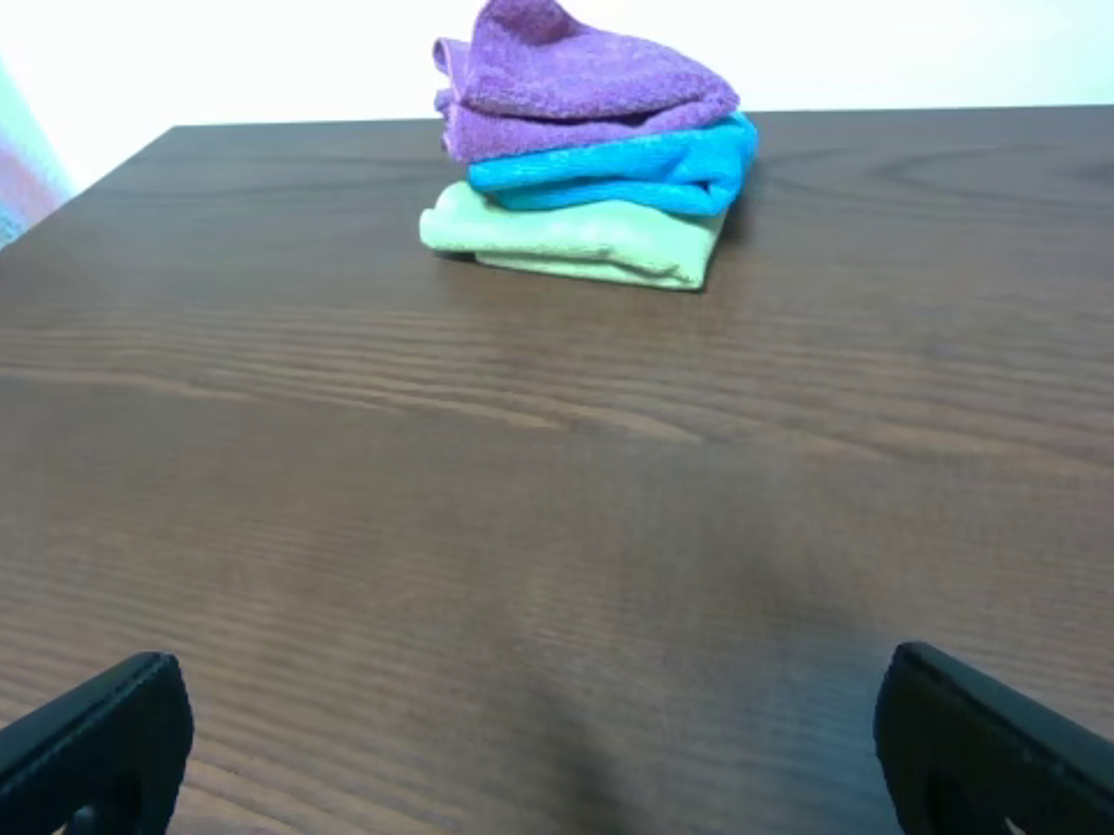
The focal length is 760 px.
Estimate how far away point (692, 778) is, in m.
0.219
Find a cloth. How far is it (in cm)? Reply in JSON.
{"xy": [609, 242], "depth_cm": 38.4}
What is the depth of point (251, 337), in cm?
41.5
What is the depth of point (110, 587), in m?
0.298
